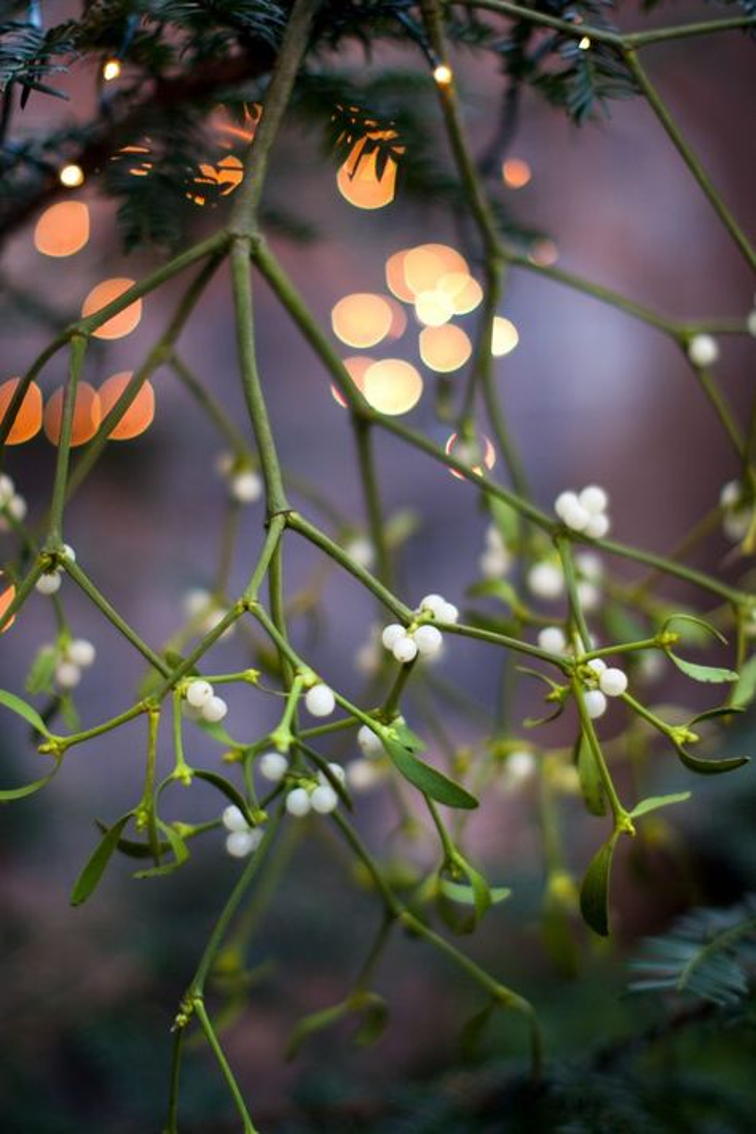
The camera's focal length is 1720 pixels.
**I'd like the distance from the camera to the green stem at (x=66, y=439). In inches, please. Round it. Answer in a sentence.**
The depth is 20 inches.

